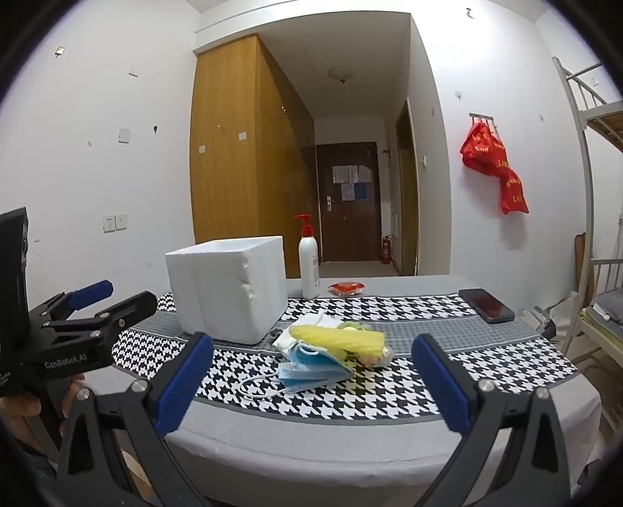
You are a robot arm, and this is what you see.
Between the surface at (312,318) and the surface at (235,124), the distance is 5.4 ft.
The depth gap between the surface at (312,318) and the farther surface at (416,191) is 5.3 ft.
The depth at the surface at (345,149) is 12.0 ft.
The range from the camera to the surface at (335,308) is 1.7 ft.
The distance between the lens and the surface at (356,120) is 11.5 ft.
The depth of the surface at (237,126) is 4.8 ft.
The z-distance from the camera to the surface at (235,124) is 4.8 ft.
